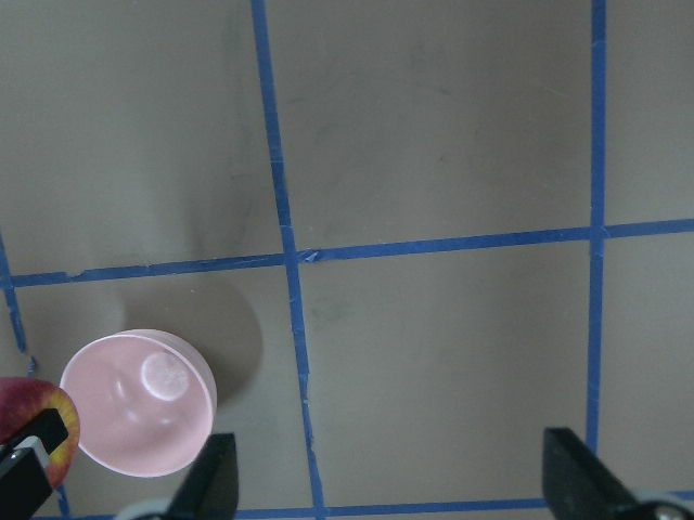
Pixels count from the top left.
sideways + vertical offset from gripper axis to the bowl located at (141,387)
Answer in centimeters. left 19.5 cm, then down 8.0 cm
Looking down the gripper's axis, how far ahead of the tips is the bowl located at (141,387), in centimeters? about 26.9 cm
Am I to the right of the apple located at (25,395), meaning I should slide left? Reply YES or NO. YES
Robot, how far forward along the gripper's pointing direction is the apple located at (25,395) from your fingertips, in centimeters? about 12.6 cm
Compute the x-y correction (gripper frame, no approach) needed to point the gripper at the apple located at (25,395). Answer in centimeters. left 20.2 cm, then down 3.4 cm
